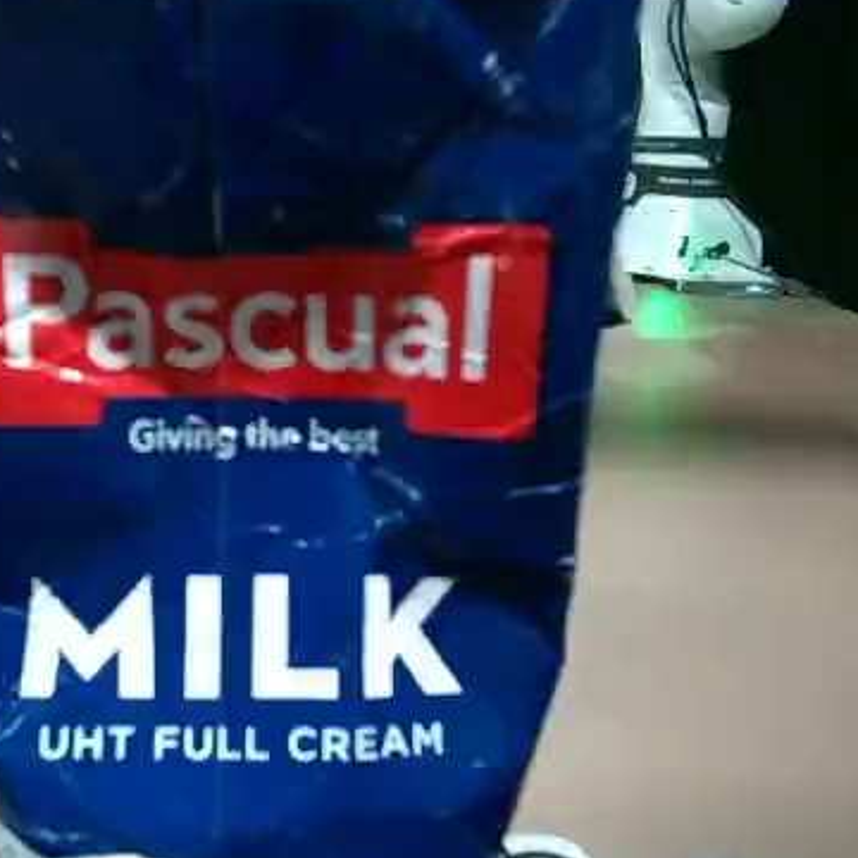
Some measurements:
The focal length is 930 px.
Input: Work out how far the gripper fingertips are from the milk near 239,439. (Unit: centimeters) Number only.
Output: 9.7
